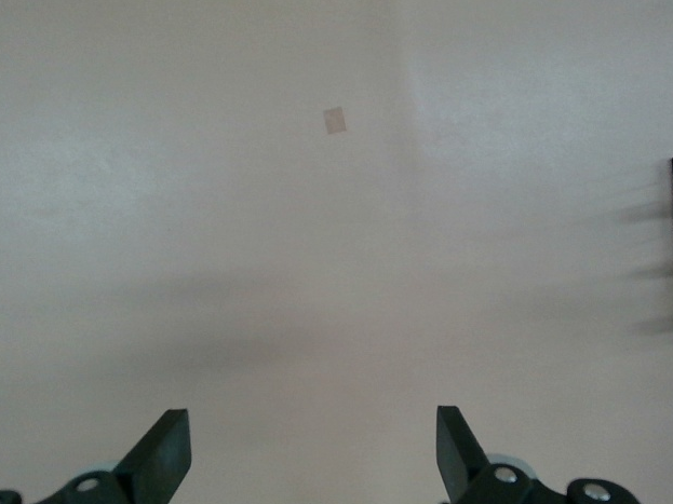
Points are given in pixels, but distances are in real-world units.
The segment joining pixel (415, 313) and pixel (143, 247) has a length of 36 centimetres.
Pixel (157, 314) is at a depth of 55 centimetres.
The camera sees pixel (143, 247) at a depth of 54 centimetres.
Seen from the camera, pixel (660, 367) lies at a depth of 55 centimetres.
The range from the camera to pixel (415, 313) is 55 centimetres.
